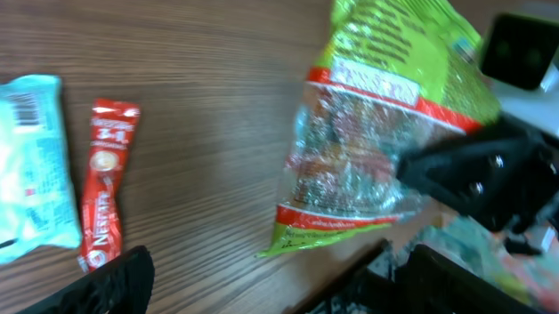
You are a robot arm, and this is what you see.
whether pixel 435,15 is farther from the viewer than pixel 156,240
No
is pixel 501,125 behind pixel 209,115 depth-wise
No
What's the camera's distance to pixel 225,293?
0.353 meters
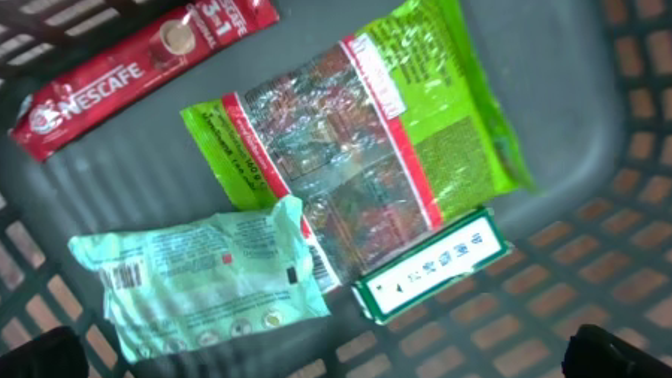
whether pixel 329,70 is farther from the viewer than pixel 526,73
No
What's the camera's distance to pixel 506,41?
0.306 meters
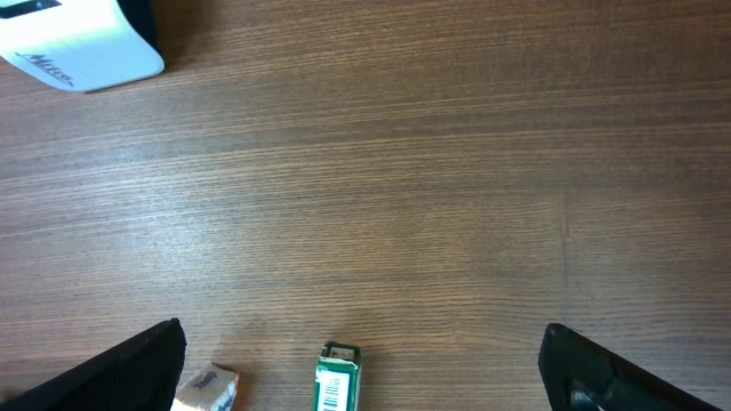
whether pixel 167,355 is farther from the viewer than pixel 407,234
No
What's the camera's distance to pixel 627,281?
0.244 meters
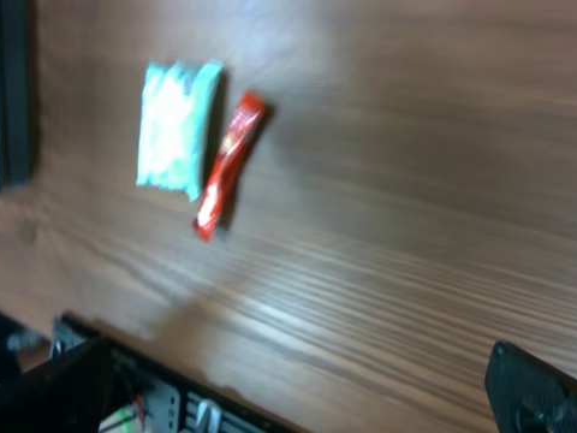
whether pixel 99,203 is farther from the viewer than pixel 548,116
Yes
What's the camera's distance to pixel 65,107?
0.497 meters
